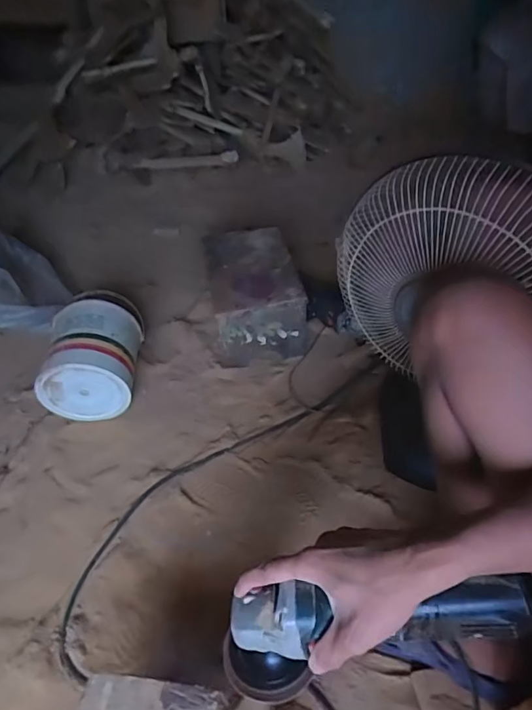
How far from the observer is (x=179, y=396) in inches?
40.22

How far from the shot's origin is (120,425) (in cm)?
95.5

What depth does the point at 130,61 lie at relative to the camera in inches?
53.66

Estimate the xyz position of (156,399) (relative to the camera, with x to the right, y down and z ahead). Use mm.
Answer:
(-232, 95, 1006)

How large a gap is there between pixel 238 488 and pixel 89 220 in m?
0.95

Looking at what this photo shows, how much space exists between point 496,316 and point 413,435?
0.47 m

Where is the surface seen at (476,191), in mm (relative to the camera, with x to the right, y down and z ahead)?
(220, -170, 494)

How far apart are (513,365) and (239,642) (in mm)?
344

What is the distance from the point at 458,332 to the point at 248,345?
25.03 inches

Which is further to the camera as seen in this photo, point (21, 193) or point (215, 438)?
point (21, 193)

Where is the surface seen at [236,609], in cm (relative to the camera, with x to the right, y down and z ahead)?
(-2.6, 23.1, 43.0)

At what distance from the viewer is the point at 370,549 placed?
1.267 feet

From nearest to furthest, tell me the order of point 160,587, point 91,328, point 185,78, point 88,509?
point 160,587, point 88,509, point 91,328, point 185,78

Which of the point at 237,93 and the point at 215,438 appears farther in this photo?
the point at 237,93

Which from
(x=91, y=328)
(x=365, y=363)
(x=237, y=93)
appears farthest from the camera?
(x=237, y=93)

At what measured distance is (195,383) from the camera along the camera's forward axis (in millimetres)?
1048

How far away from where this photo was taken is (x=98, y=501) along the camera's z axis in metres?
0.84

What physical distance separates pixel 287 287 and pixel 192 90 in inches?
32.97

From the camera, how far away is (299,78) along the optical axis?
1521mm

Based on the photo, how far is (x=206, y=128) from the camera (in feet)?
5.05

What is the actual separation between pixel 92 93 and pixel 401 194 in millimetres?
1177

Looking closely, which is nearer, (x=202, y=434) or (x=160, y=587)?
(x=160, y=587)

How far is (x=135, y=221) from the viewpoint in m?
1.44
